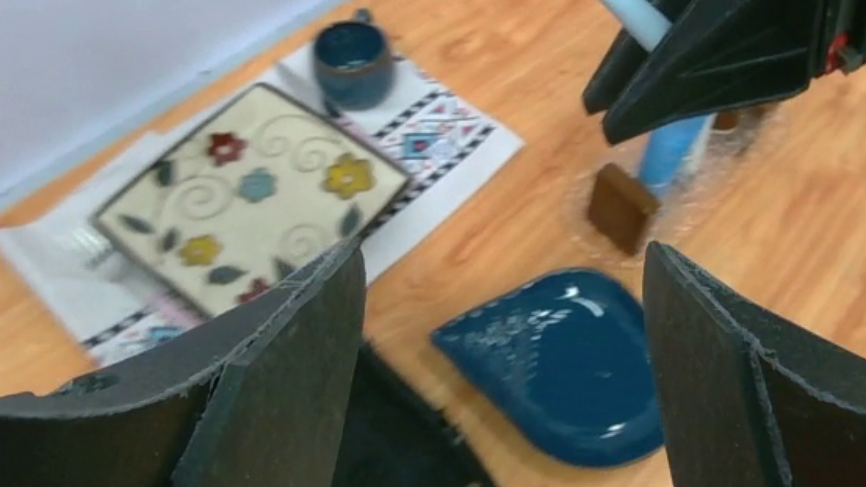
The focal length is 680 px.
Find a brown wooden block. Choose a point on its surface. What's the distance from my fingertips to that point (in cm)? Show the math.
Where the fingertips would meet: pixel (502, 253), depth ~ 14.9 cm
Brown wooden block: pixel (622, 205), depth ~ 58.0 cm
Forward = object depth - fingertip depth = 58.0 - 14.9 = 43.1 cm
Right of the fingertips ~ 9.9 cm
Down from the fingertips ~ 1.0 cm
Distance = sqrt(forward**2 + right**2 + down**2) = sqrt(43.1**2 + 9.9**2 + 1.0**2) = 44.2 cm
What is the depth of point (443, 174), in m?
0.669
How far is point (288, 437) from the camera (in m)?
0.096
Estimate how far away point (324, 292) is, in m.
0.113
